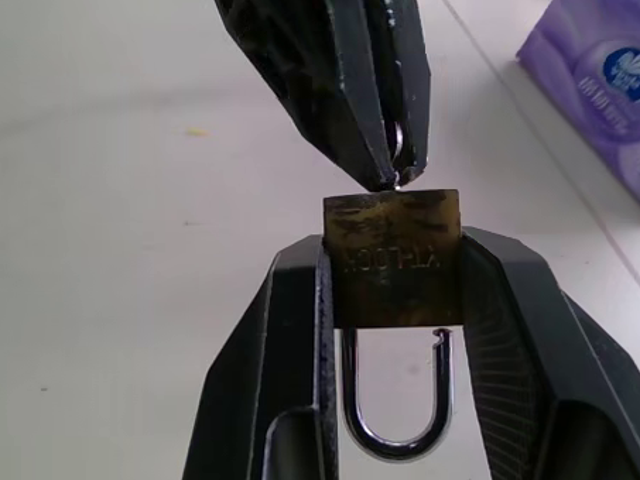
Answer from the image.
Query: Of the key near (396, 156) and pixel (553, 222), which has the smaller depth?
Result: the key near (396, 156)
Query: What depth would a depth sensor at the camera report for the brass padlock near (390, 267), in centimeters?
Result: 9.5 cm
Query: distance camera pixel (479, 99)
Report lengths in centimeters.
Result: 30.5 cm
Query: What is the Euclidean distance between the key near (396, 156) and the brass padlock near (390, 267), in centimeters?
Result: 2.3 cm
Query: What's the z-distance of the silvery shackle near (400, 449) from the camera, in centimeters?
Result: 10.2 cm
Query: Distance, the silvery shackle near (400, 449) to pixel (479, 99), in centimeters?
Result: 24.5 cm
